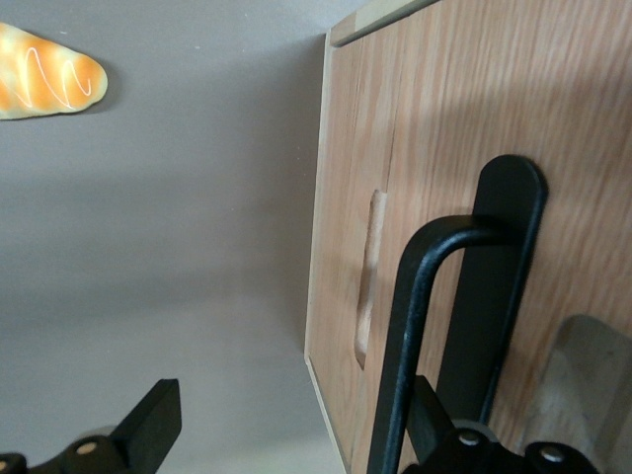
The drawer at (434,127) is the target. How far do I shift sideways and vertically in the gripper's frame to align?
Right 0.063 meters / up 0.101 meters
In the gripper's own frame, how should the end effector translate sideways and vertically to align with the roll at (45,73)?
Left 0.181 meters / up 0.152 meters
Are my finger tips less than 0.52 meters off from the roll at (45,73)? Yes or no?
Yes
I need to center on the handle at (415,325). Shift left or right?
Right
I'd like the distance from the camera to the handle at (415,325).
0.126 meters
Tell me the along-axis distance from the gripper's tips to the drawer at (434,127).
0.021 meters
